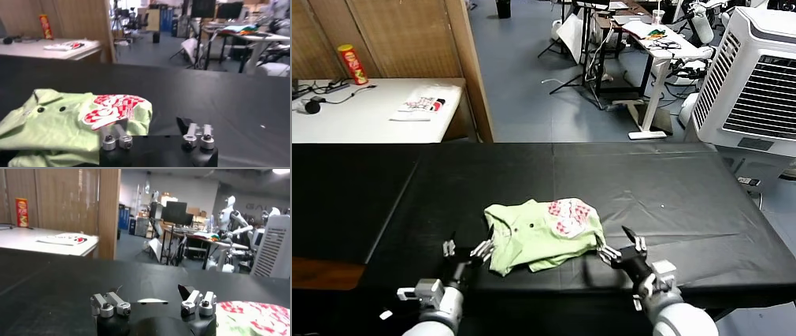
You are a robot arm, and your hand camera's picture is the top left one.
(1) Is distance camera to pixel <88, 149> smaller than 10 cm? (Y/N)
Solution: N
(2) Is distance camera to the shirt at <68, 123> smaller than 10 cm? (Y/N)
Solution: N
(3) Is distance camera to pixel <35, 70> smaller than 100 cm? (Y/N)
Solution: Y
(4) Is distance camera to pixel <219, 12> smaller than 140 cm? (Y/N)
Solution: N
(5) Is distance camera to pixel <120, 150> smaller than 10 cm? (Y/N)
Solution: N
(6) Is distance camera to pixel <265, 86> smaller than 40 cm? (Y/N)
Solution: N
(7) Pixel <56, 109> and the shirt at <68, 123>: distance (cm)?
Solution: It's about 6.0 cm.
